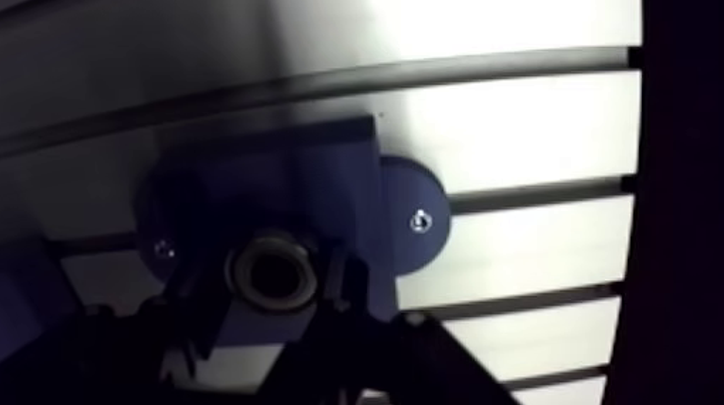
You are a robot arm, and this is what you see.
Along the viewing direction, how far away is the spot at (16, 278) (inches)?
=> approx. 8.4 inches
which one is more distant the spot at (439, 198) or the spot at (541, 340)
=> the spot at (541, 340)
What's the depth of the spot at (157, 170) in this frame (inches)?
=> approx. 6.7 inches
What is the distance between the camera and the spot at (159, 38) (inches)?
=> approx. 6.7 inches
